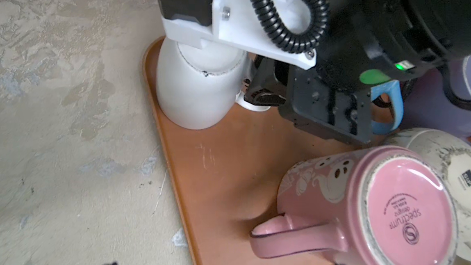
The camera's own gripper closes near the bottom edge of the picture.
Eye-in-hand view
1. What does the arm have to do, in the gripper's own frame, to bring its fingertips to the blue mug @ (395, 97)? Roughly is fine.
Right: 16cm, down: 3cm and forward: 16cm.
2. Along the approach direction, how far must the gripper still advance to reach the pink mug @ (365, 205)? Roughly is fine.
7cm.
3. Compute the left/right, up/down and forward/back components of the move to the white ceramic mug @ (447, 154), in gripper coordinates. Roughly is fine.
Right: 19cm, down: 6cm and forward: 13cm.
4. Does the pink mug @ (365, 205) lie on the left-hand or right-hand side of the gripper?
Right.
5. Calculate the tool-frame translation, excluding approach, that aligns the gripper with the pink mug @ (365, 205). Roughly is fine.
Right: 9cm and down: 5cm.
